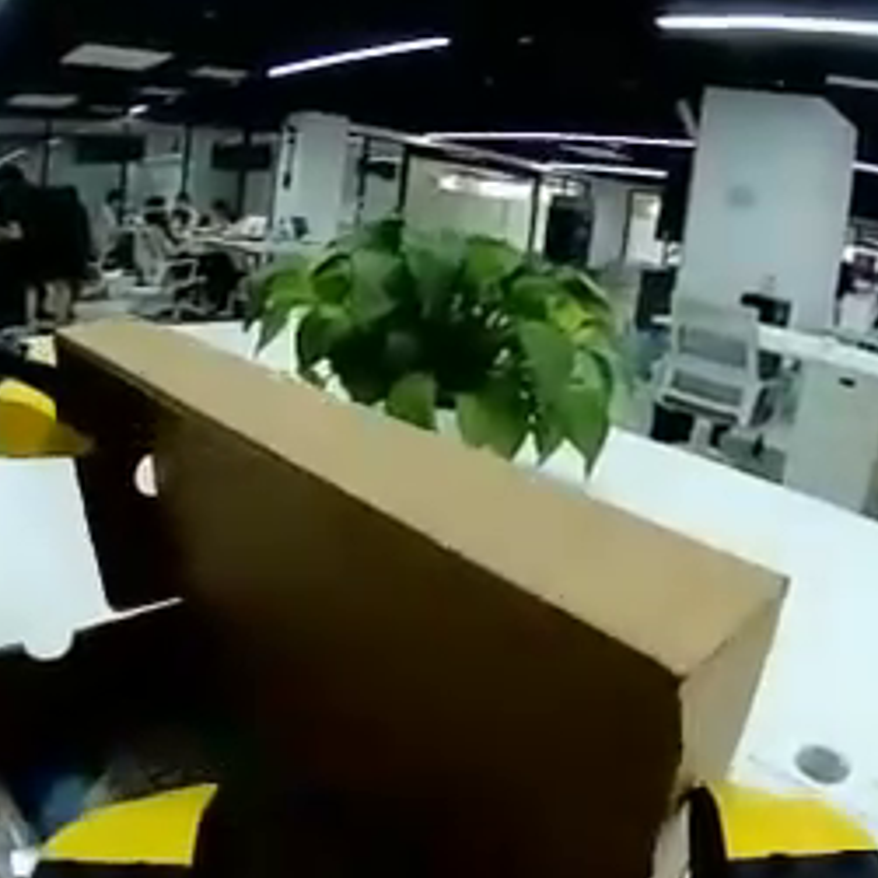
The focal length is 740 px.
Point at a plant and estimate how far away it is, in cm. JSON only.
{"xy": [428, 327], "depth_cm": 61.4}
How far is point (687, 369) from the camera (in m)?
3.275
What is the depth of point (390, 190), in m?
5.616
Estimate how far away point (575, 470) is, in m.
0.949
